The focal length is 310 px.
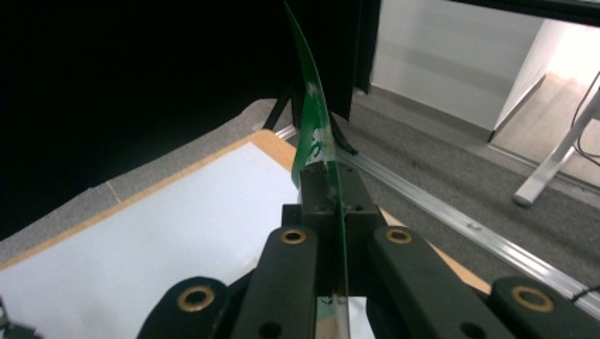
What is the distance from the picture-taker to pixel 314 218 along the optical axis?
0.081 metres

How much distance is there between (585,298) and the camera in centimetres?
98.8

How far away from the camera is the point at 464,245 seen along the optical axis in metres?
1.171

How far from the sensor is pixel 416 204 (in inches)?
52.23

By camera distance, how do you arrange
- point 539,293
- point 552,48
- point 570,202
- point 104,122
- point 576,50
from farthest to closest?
point 576,50 → point 552,48 → point 570,202 → point 104,122 → point 539,293

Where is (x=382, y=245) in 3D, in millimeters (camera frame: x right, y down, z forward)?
(18, 17, 68)

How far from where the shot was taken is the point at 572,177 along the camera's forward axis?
4.531 ft

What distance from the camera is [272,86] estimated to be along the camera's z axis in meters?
1.596

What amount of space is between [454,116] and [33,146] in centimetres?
182.9

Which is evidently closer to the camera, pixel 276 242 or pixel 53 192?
pixel 276 242

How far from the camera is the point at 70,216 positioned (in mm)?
1339

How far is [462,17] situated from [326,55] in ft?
2.036

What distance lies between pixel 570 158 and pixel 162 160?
79.39 inches

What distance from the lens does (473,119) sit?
1.572 metres

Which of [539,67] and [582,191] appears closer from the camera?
[582,191]

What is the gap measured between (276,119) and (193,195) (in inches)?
45.78

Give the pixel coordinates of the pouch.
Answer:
(316, 134)

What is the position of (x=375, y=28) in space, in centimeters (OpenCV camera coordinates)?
(39.9, -73.5, 160.2)
